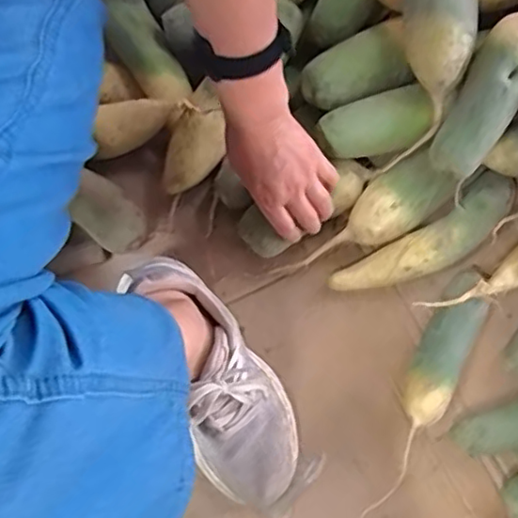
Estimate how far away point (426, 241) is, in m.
0.609
